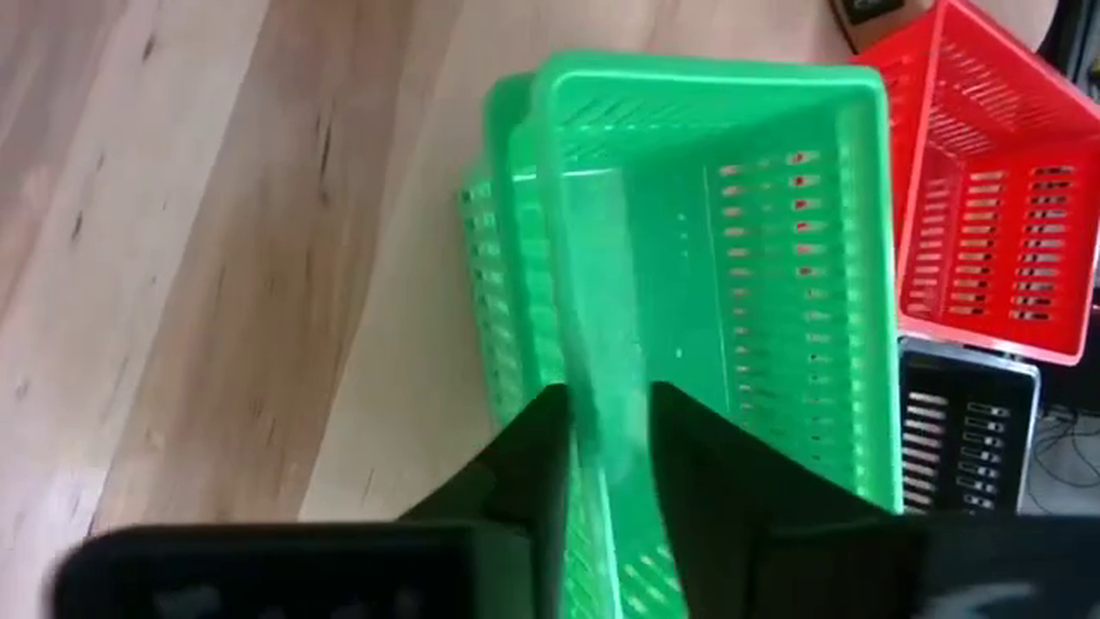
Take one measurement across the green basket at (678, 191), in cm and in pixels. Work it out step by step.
Physical span: about 10.9 cm
Edge pixels: (482, 341), (894, 324)
Span in pixels = sqrt((894 - 482)^2 + (341 - 324)^2) = 412 px
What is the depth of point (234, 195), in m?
0.13
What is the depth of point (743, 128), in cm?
15.0
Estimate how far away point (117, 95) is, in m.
0.12
